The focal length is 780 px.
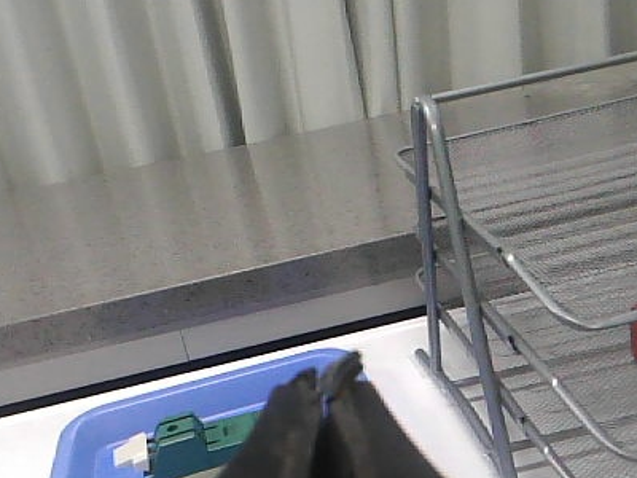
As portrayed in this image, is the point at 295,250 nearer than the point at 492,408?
No

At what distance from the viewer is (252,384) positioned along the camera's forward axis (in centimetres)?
69.2

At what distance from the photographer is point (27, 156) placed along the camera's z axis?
1.281 m

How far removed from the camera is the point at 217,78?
1284 mm

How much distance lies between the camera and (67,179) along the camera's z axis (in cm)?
128.7

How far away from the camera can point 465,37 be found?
1366mm

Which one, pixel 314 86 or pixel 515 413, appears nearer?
pixel 515 413

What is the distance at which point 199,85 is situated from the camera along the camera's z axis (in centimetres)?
127.4

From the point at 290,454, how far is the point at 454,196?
41.3 cm

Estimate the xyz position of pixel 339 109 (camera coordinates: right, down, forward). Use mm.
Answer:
(37, -220, 1330)

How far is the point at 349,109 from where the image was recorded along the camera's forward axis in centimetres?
133.3

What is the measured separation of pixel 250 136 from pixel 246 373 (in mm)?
691

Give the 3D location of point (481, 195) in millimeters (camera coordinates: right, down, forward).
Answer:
(136, -36, 651)

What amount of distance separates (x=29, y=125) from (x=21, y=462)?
0.716 m

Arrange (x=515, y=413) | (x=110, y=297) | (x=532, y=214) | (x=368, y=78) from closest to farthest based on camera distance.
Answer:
(x=515, y=413) < (x=532, y=214) < (x=110, y=297) < (x=368, y=78)

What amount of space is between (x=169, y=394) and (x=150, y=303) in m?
0.106

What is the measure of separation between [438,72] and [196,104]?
1.403 feet

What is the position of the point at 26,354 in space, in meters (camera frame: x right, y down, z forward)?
(-0.280, 0.111, 0.750)

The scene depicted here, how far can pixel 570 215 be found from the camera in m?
0.575

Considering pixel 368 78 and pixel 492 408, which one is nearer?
pixel 492 408

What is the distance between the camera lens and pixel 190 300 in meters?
0.760

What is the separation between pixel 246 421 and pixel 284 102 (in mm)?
816

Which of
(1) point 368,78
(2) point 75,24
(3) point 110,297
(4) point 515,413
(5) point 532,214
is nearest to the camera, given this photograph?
(4) point 515,413
